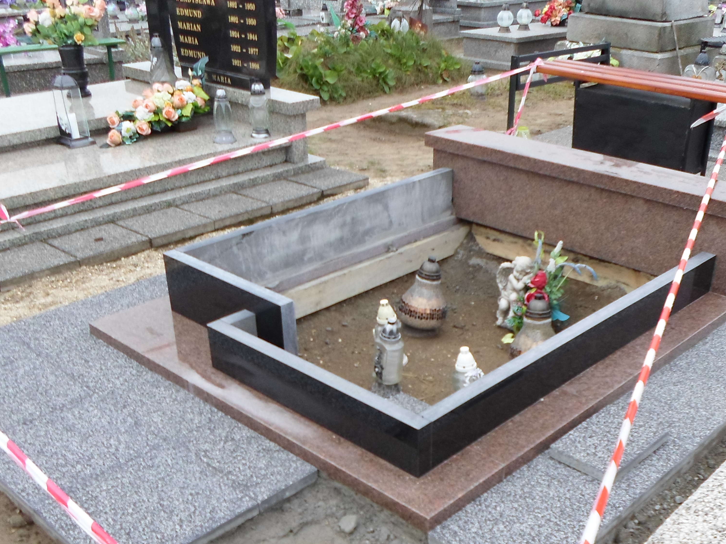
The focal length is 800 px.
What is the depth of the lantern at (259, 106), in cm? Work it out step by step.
Edges: (256, 80), (261, 139)
Real span ≈ 40.5 cm
Apparent span = √((261 − 256)² + (139 − 80)²) = 59 px
Distance = focal length × real span / apparent span = 800 × 40.5 / 59 = 549.2 cm
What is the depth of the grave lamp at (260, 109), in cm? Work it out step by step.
Edges: (256, 80), (261, 139)
Real span ≈ 40.6 cm
Apparent span = √((261 − 256)² + (139 − 80)²) = 59 px
Distance = focal length × real span / apparent span = 800 × 40.6 / 59 = 550.5 cm
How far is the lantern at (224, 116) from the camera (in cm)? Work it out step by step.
Edges: (223, 89), (224, 143)
Real span ≈ 31.1 cm
Apparent span = √((224 − 223)² + (143 − 89)²) = 54 px
Distance = focal length × real span / apparent span = 800 × 31.1 / 54 = 460.7 cm
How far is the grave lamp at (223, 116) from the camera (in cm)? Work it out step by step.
Edges: (217, 89), (225, 144)
Real span ≈ 31.2 cm
Apparent span = √((225 − 217)² + (144 − 89)²) = 56 px
Distance = focal length × real span / apparent span = 800 × 31.2 / 56 = 445.7 cm
